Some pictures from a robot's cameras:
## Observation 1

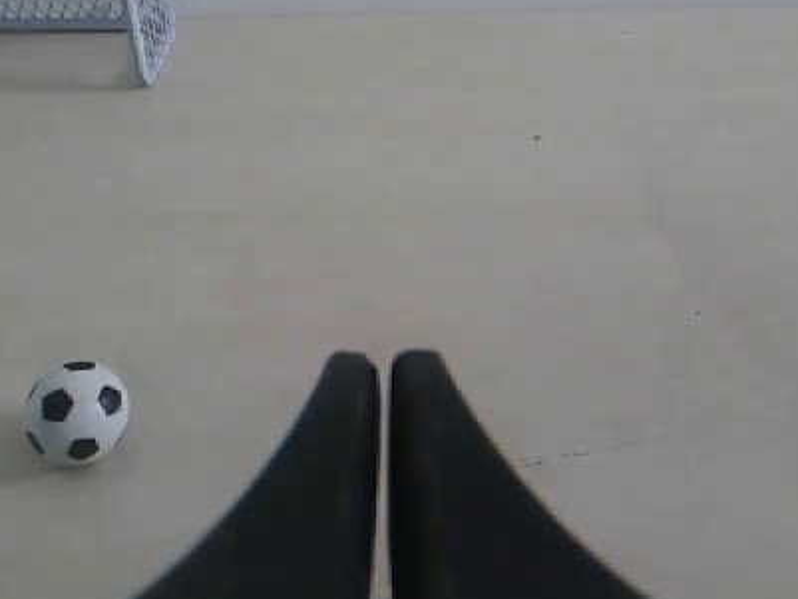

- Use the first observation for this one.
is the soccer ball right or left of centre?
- Left
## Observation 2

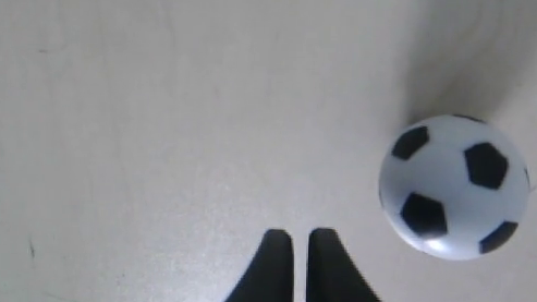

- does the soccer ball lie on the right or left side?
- Right
